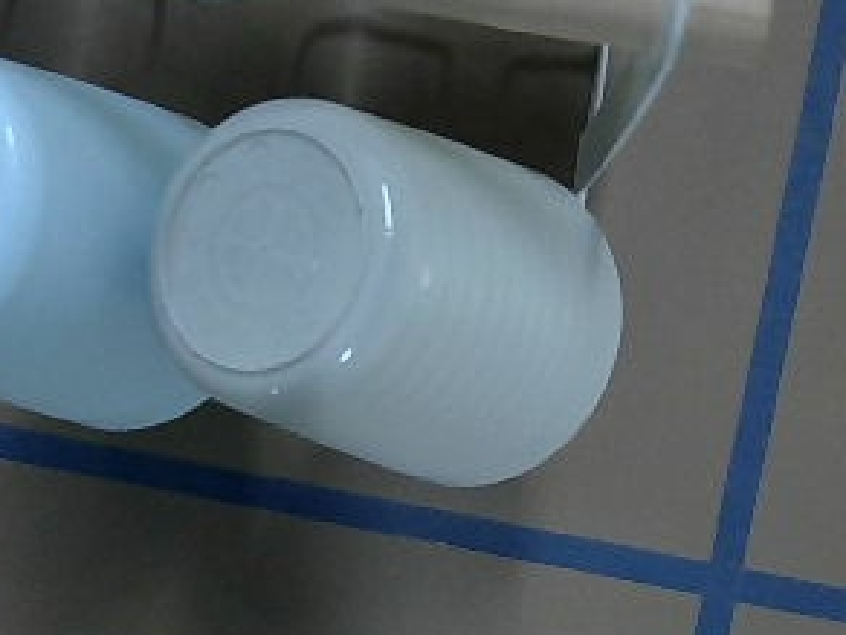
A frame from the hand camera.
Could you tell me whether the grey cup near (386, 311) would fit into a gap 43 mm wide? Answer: No.
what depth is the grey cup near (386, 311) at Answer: Looks like 23.0 cm.
